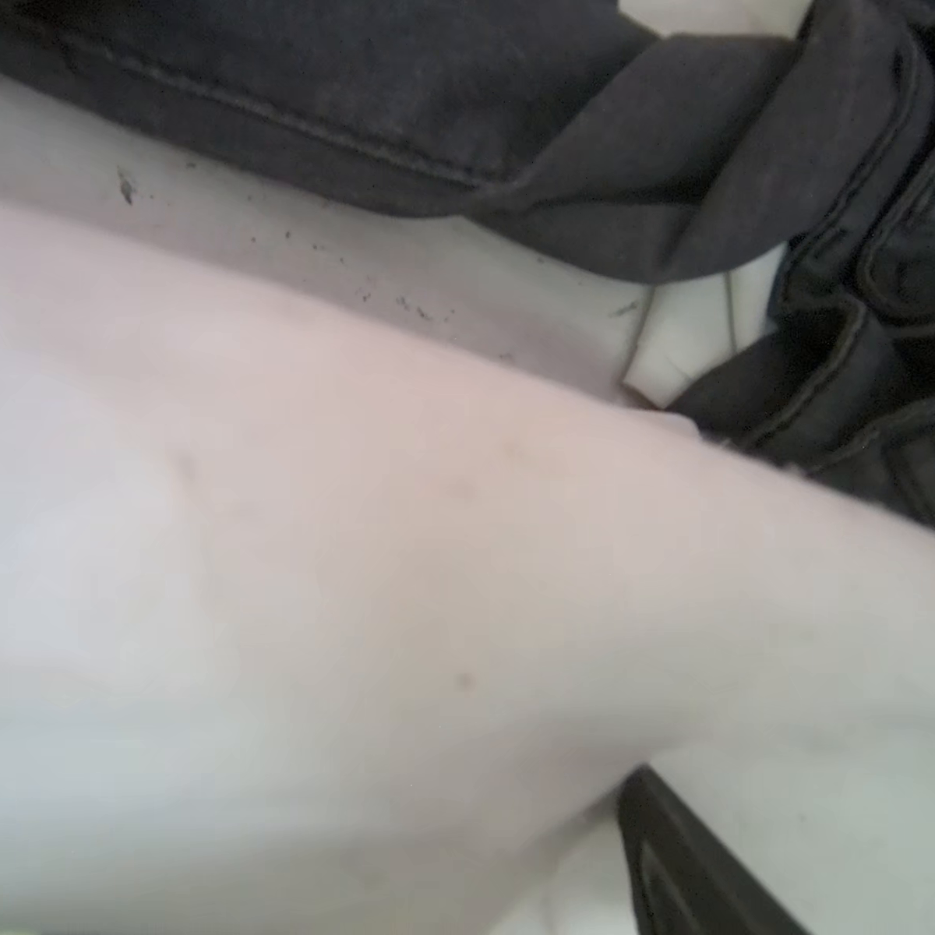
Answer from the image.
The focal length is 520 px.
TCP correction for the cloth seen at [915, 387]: 12.4 centimeters to the right, then 5.1 centimeters up.
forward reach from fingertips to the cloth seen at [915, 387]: 6.5 centimeters.
